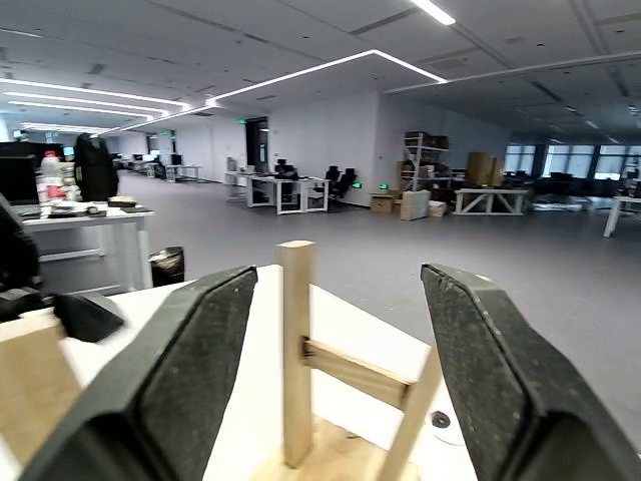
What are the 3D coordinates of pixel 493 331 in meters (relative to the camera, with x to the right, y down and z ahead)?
(0.033, 0.015, 0.061)

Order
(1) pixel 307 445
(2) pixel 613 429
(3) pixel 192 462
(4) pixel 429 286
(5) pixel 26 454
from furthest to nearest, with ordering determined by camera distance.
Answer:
1. (1) pixel 307 445
2. (5) pixel 26 454
3. (4) pixel 429 286
4. (3) pixel 192 462
5. (2) pixel 613 429

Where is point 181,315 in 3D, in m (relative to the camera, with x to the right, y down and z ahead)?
(-0.032, 0.013, 0.066)

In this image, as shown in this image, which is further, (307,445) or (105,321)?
(307,445)

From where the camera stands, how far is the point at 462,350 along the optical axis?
0.238 ft

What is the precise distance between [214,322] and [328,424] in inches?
13.12

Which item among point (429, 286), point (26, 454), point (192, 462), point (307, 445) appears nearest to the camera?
point (192, 462)

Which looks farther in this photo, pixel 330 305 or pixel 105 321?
pixel 330 305

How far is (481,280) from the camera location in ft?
0.248

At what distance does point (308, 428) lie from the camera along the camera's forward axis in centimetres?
29.4

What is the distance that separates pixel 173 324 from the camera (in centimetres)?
6.4

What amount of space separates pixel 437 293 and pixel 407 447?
0.180 metres

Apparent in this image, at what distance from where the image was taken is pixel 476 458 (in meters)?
0.067

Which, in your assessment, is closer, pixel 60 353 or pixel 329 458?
pixel 60 353

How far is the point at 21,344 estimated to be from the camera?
15.8cm

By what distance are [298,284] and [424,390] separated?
0.113 metres

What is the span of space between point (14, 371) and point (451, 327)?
219 mm

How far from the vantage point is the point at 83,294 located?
0.577 ft

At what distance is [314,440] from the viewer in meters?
0.333

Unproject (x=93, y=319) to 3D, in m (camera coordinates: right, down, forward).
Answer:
(-0.131, 0.035, 0.170)

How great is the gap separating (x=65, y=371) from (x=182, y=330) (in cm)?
17.0

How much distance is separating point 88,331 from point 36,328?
2.4cm

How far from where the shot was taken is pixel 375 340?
1.729 feet
